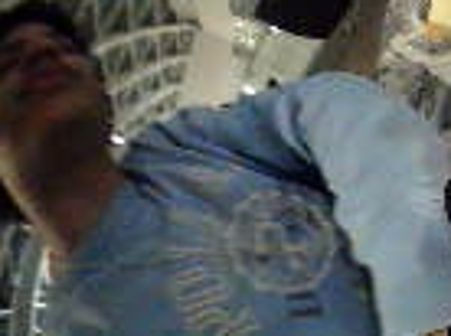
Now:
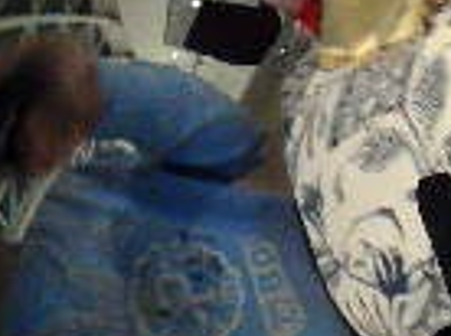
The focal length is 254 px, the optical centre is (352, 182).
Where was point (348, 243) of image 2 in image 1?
out of view
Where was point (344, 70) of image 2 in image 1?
out of view
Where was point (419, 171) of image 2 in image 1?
out of view
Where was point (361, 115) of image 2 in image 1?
out of view
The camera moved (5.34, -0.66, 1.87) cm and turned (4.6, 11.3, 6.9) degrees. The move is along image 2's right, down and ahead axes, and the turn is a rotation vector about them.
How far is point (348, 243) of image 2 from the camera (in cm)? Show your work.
In image 1: out of view, so can't triangulate
Estimated depth ≈ 19.9 cm
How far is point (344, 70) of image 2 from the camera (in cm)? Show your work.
In image 1: out of view, so can't triangulate
Estimated depth ≈ 24.9 cm
